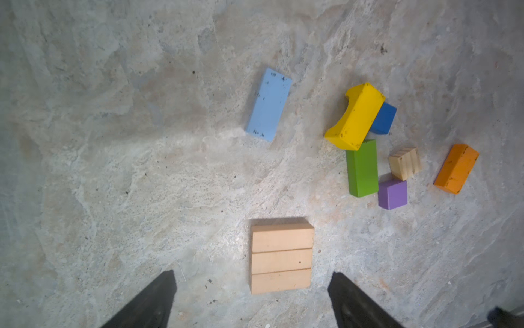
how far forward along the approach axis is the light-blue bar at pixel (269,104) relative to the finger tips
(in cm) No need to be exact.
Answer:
In the pointing direction, the distance still to close between the jaws and the light-blue bar at pixel (269,104) is 13 centimetres.
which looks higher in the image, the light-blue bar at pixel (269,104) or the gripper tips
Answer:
The light-blue bar at pixel (269,104) is higher in the image.
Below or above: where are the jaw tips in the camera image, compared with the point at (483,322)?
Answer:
In the camera image, the jaw tips are above the point at (483,322).
